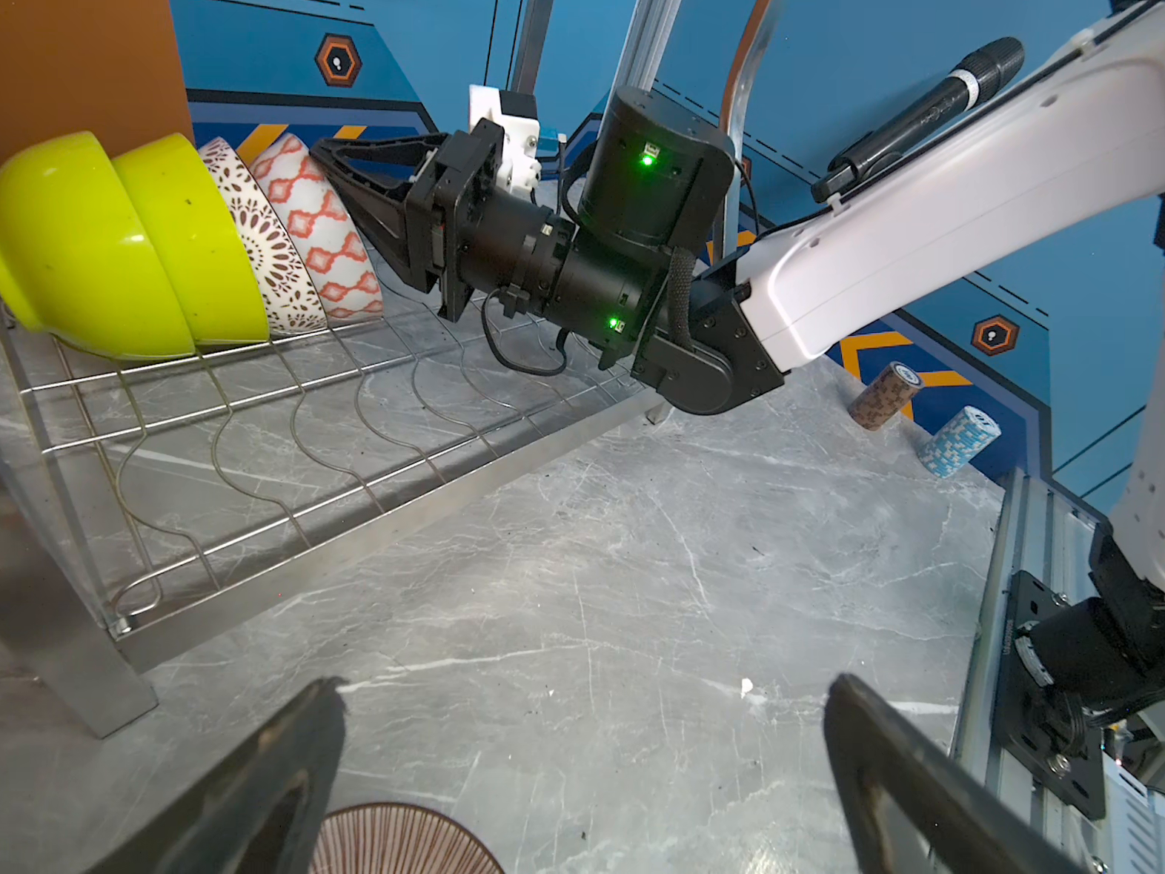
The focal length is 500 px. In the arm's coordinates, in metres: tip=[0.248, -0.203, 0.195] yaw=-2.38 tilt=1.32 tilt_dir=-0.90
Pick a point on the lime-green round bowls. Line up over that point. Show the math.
Lime-green round bowls: at (67, 238)
Spot straight below the gripper: (475, 842)
Offset right in the image: about -0.224 m
Offset up in the image: about 0.181 m
Image right, in the arm's axes = (cos(yaw), sin(yaw)) = (cos(-2.38), sin(-2.38)) = (-0.724, -0.690)
Image up, in the arm's axes = (-sin(yaw), cos(yaw)) = (0.690, -0.724)
Move = offset right * image right + offset up * image up = -0.224 * (-0.724, -0.690) + 0.181 * (0.690, -0.724) = (0.287, 0.024) m
Goal = tip + move = (0.248, -0.203) + (0.287, 0.024) = (0.535, -0.179) m
Distance to move = sqrt(0.287^2 + 0.024^2) = 0.288 m
Lined up before the move (within 0.02 m)? 0.288 >= 0.02, so no
